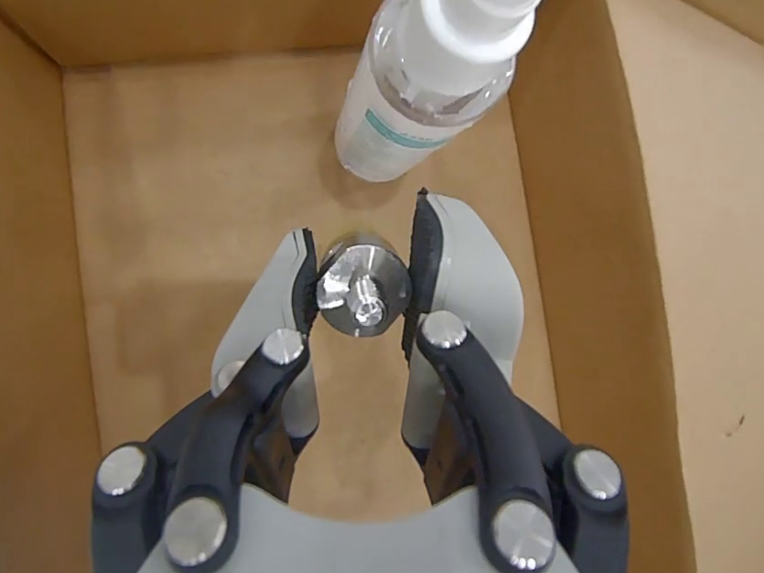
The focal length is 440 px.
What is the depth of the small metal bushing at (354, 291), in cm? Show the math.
Physical size ≈ 2.6 cm
Opposite edges: (326, 321), (394, 252)
Size in pixels = √((394 - 326)² + (321 - 252)²) = 97 px
Distance from the camera = focal length × physical size / size in pixels = 440 × 2.6 / 97 = 11.8 cm
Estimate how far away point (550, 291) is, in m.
0.211
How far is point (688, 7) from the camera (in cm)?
19.9
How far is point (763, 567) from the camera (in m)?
0.182
